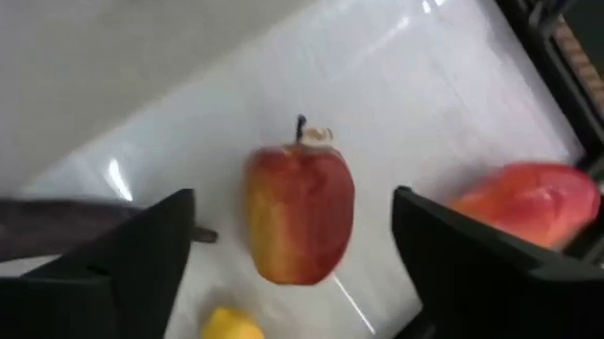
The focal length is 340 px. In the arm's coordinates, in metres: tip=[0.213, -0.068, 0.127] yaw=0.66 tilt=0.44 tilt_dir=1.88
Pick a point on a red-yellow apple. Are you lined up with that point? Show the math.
Red-yellow apple: pixel (298, 212)
Spot straight below the gripper: (267, 193)
Error right in the picture ≈ 0.017 m
Error up in the picture ≈ -0.009 m
Picture right, in the arm's axes = (cos(yaw), sin(yaw)) = (cos(0.66), sin(0.66)) = (0.790, 0.613)
Picture up, in the arm's axes = (-sin(yaw), cos(yaw)) = (-0.613, 0.790)
Move = error right × picture right + error up × picture up = 0.017 × (0.790, 0.613) + (-0.009) × (-0.613, 0.790) = (0.019, 0.003) m
New position = tip + move = (0.213, -0.068) + (0.019, 0.003) = (0.232, -0.065) m
Length of the move = √(0.019² + 0.003²) = 0.019 m
Lined up (within 0.02 m)? 0.019 < 0.02, so yes
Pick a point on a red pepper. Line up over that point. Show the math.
Red pepper: pixel (526, 202)
Spot straight below the gripper: (267, 193)
Error right in the picture ≈ 0.182 m
Error up in the picture ≈ -0.011 m
Picture right, in the arm's axes = (cos(yaw), sin(yaw)) = (cos(0.66), sin(0.66)) = (0.790, 0.613)
Picture up, in the arm's axes = (-sin(yaw), cos(yaw)) = (-0.613, 0.790)
Move = error right × picture right + error up × picture up = 0.182 × (0.790, 0.613) + (-0.011) × (-0.613, 0.790) = (0.151, 0.103) m
New position = tip + move = (0.213, -0.068) + (0.151, 0.103) = (0.364, 0.035) m
Length of the move = √(0.151² + 0.103²) = 0.183 m
Already lined up (within 0.02 m)? 0.183 ≥ 0.02, so no
